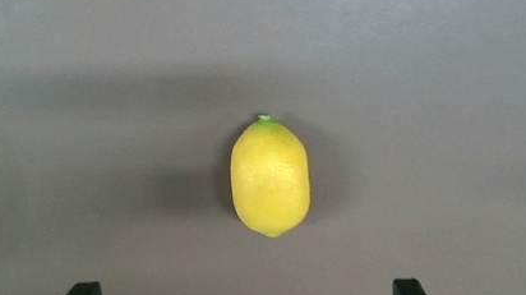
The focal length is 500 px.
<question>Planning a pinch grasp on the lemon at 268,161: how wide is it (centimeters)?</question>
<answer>Looks like 5.5 centimeters.</answer>
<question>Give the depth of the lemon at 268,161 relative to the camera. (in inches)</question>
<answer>Depth: 13.6 inches.</answer>
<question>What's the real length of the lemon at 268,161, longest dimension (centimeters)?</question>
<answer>Around 8.7 centimeters, longest side.</answer>
